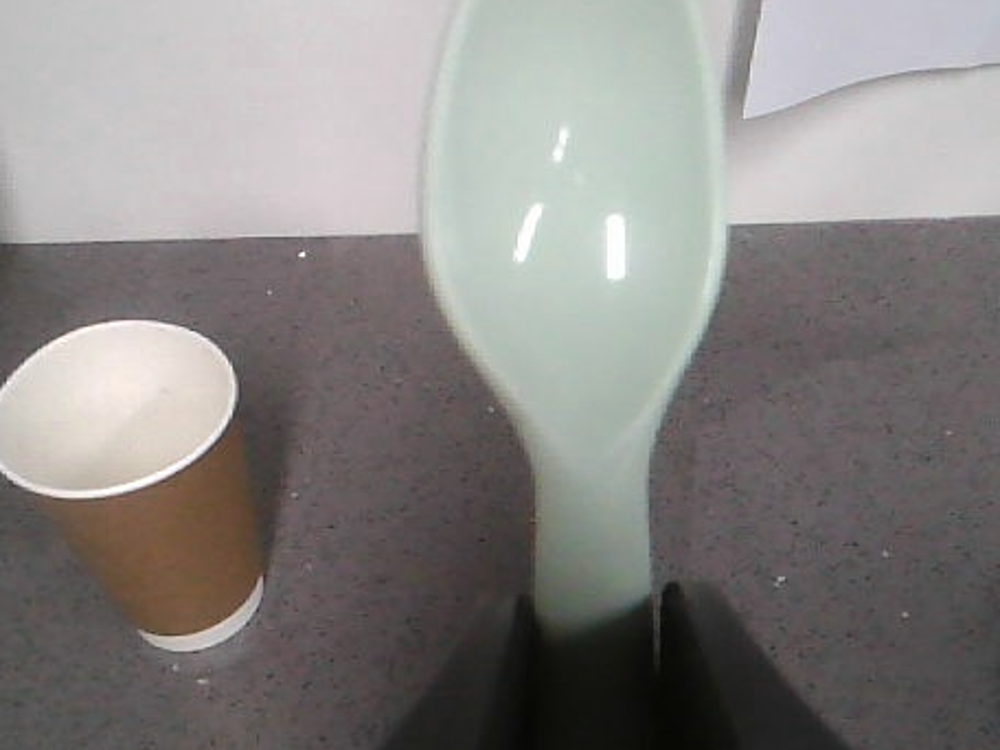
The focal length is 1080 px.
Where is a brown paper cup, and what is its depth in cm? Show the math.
Position in the image: (115, 424)
Opposite edges: (51, 342), (263, 588)
Size in the image = √((263 - 51)² + (588 - 342)²) = 325 px
True size ≈ 13.9 cm
Distance from the camera = focal length · true size / size in the image = 1080 · 13.9 / 325 = 46.2 cm
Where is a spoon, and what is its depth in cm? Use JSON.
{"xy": [573, 163], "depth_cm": 14.4}
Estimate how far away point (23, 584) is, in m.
0.501
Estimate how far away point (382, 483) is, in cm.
54.6
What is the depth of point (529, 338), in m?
0.135
